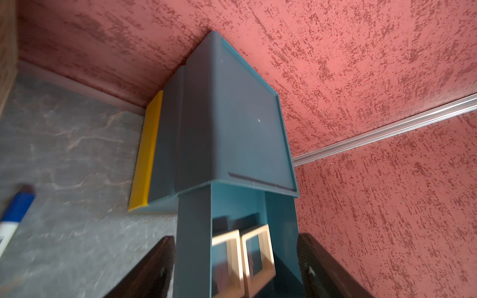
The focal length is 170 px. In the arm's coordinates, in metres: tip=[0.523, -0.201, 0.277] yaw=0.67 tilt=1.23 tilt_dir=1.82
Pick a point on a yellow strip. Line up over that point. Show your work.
Yellow strip: at (141, 182)
Spot straight below the gripper: (101, 254)
Offset right in the image ≈ 0.007 m
Offset up in the image ≈ 0.091 m
Image right, in the arm's axes = (cos(yaw), sin(yaw)) = (cos(0.67), sin(0.67)) = (0.784, 0.621)
Image up, in the arm's axes = (-sin(yaw), cos(yaw)) = (-0.621, 0.784)
Move = offset right × image right + offset up × image up = 0.007 × (0.784, 0.621) + 0.091 × (-0.621, 0.784) = (-0.051, 0.076) m
New position = tip + move = (0.523, -0.201) + (-0.051, 0.076) = (0.472, -0.125) m
Distance to move = √((-0.051)² + 0.076²) = 0.092 m
Lined up before the move (within 0.02 m)? 0.092 ≥ 0.02, so no
